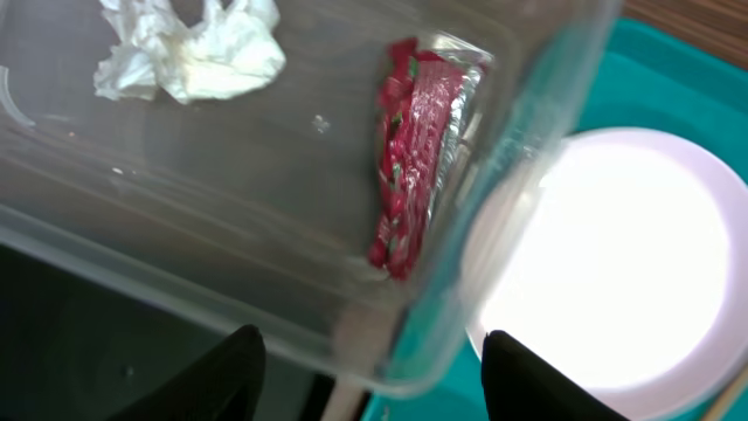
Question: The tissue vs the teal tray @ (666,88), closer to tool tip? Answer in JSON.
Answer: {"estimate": "tissue"}

